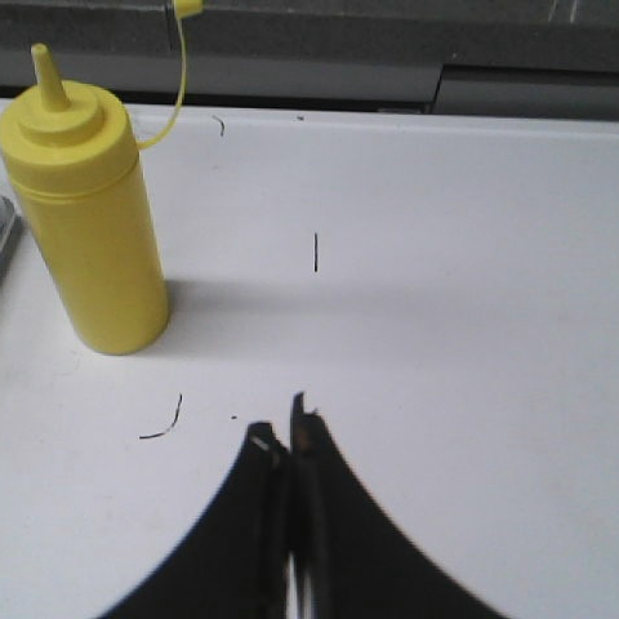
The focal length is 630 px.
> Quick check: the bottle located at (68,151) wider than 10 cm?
no
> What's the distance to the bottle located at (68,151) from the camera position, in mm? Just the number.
282
